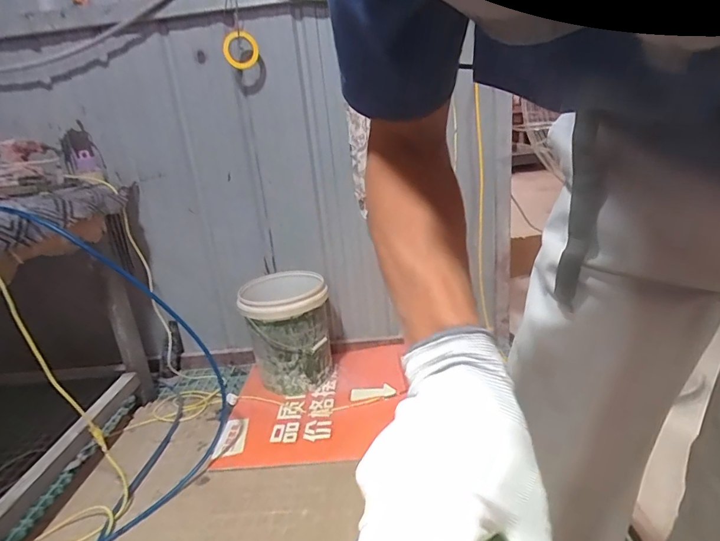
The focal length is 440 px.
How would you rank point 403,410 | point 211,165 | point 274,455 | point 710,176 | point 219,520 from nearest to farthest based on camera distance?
point 403,410
point 710,176
point 219,520
point 274,455
point 211,165

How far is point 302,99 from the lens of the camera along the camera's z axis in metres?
1.552

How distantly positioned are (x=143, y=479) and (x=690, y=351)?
1392 mm

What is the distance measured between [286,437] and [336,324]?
21.27 inches

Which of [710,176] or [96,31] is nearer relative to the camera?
[710,176]

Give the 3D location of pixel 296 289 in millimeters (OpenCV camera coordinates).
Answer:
(-236, 71, 1649)

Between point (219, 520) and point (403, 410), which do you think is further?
point (219, 520)

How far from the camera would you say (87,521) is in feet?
3.915

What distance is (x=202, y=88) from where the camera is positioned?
1.557 m

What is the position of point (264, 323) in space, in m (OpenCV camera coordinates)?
(-0.332, 0.186, 1.544)

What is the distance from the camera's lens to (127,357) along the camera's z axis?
1.602m

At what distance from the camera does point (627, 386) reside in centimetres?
49.2

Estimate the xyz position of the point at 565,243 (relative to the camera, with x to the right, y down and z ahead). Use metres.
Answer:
(0.240, -0.031, 0.518)

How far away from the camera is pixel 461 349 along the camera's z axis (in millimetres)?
268

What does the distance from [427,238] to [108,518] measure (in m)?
1.320

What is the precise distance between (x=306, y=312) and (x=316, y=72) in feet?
2.696

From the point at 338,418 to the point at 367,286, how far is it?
61.8 centimetres

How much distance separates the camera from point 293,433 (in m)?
1.426

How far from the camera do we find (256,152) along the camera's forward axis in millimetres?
1610

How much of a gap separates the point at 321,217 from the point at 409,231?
1394mm

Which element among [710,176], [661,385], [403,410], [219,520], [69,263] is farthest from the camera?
[69,263]

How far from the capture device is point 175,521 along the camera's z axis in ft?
3.825
